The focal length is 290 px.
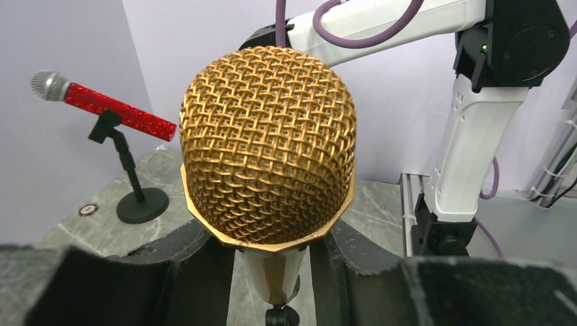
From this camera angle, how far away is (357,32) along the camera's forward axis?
11.28 inches

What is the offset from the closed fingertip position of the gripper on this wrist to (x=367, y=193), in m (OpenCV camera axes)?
(0.195, 0.051, 0.543)

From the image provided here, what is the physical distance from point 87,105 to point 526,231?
0.862m

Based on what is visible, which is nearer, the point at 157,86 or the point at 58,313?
the point at 58,313

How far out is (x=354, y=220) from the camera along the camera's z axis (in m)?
0.618

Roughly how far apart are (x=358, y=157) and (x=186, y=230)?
702mm

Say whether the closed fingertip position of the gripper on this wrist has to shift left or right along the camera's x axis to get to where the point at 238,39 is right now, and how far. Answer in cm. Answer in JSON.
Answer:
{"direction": "left", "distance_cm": 10.8}

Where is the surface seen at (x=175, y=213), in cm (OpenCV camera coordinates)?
(-24.8, 10.7, 64.5)

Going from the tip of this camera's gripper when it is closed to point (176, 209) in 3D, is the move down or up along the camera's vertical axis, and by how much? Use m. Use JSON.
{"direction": "down", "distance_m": 0.083}

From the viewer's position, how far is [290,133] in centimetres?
6.7

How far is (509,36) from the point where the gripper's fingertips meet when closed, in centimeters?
27.1

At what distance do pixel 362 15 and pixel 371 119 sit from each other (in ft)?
1.429

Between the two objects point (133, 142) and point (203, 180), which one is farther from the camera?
point (133, 142)

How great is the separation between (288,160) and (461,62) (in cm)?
34.9

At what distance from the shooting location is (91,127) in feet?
2.209

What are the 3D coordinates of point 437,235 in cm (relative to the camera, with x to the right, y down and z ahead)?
(21.6, 10.2, 42.3)

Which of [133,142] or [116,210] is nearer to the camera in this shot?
[116,210]

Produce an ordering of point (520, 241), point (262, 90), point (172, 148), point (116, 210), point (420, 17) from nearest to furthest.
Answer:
1. point (262, 90)
2. point (420, 17)
3. point (520, 241)
4. point (116, 210)
5. point (172, 148)

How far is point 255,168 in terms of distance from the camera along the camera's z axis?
0.216ft

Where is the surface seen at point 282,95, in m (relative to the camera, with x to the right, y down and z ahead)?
(-0.001, -0.017, 0.070)

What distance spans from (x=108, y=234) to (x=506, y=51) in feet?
2.297

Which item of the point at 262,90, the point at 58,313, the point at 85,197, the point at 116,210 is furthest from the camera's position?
the point at 85,197

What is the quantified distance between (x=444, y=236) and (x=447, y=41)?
1.264 feet

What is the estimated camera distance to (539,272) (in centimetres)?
3.4

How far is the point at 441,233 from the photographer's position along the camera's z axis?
0.420 meters

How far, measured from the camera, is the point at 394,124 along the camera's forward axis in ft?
2.260

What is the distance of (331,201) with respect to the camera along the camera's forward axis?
0.078m
